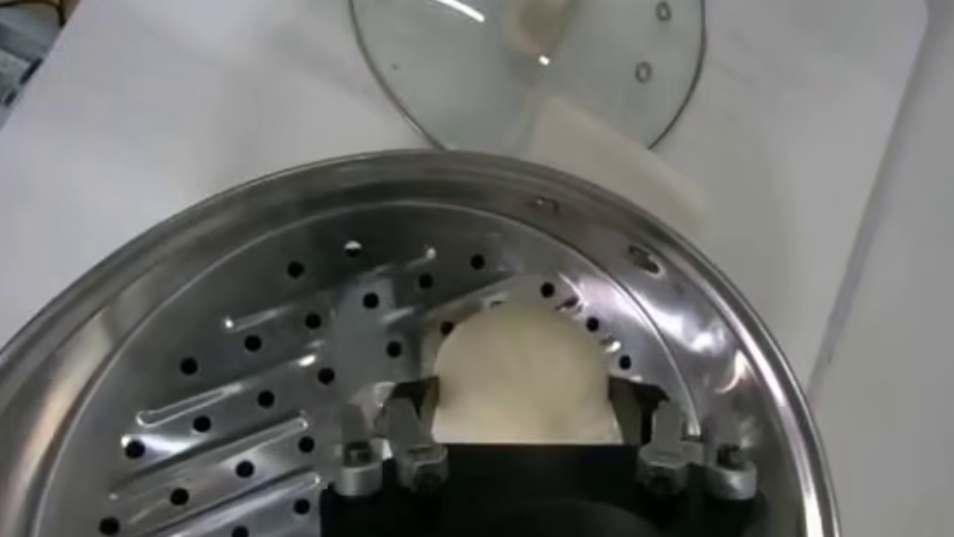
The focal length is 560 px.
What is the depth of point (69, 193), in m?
0.34
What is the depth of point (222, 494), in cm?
21.8
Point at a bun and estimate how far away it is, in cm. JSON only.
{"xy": [524, 381], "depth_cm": 23.1}
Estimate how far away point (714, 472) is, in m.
0.15
